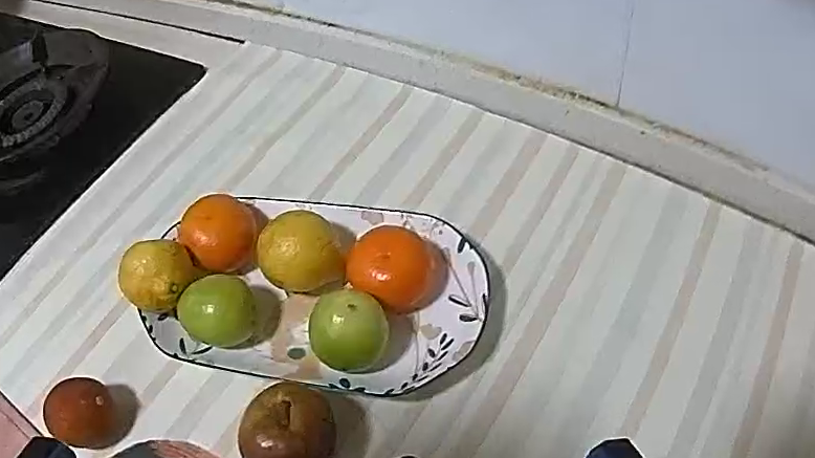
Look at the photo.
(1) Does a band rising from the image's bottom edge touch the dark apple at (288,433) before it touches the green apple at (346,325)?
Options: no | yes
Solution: yes
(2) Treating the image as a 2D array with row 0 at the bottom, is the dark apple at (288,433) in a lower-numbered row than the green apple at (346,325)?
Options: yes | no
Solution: yes
